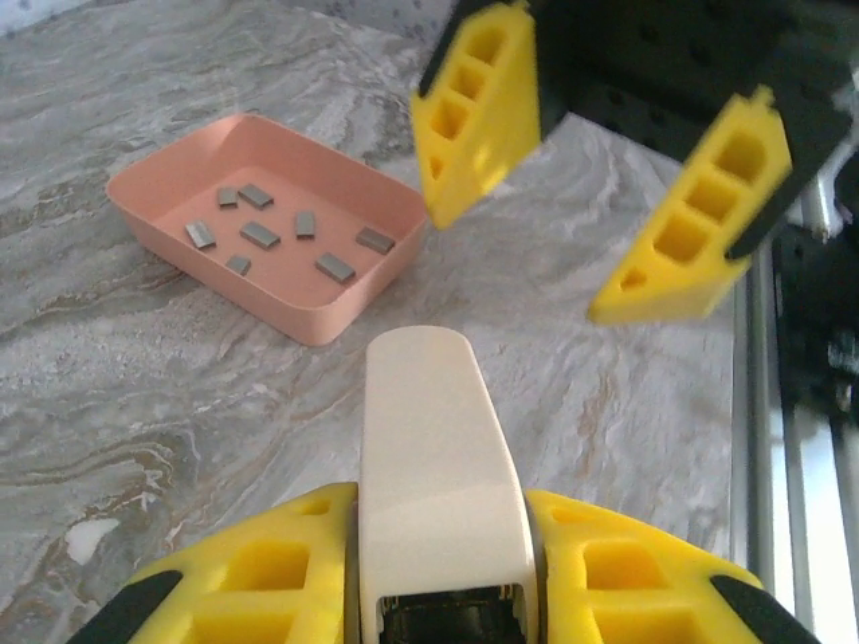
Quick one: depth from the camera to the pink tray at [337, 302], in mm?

292

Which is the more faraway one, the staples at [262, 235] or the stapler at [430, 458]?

staples

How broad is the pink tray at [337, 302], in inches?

7.3

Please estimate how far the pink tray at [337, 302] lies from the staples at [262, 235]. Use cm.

11.2

